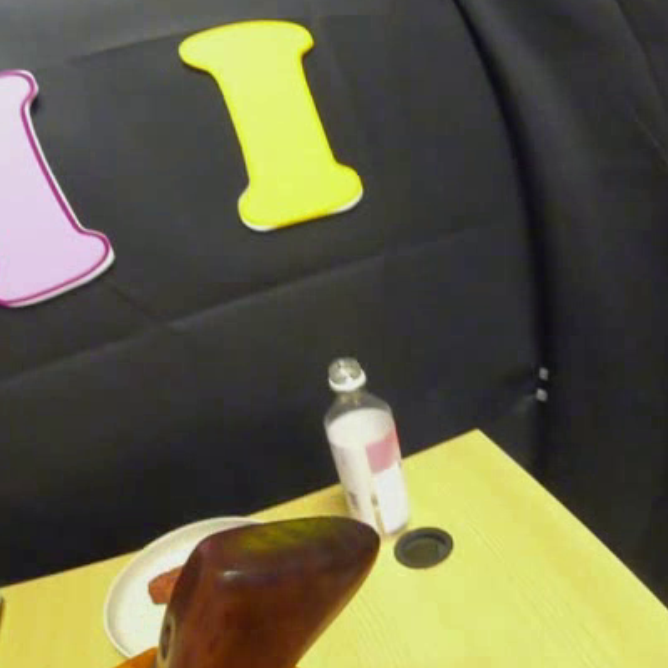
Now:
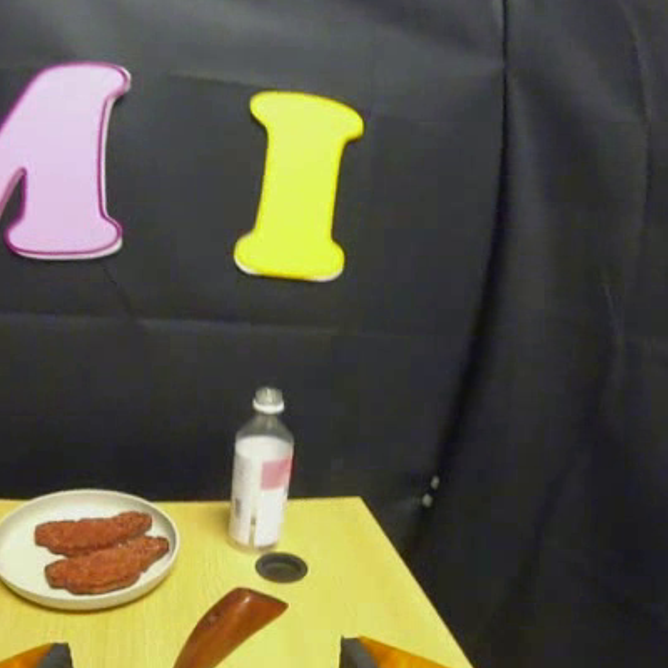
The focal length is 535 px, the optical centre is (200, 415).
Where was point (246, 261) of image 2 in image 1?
[256, 219]
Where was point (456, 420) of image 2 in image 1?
[544, 312]
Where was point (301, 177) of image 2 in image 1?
[273, 109]
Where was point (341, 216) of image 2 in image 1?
[335, 134]
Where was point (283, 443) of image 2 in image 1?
[378, 414]
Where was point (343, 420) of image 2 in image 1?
[426, 347]
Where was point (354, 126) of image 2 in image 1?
[301, 37]
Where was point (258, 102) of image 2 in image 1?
[186, 50]
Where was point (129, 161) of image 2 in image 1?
[79, 163]
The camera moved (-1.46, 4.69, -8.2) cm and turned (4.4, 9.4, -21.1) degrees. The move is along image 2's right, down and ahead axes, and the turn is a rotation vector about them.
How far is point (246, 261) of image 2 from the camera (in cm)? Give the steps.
In image 1: (256, 219)
Lens distortion: too large to triangulate
Depth by eye ≈ 69.1 cm
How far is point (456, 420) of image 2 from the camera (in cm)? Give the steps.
In image 1: (544, 312)
Lens distortion: too large to triangulate
Depth by eye ≈ 84.4 cm
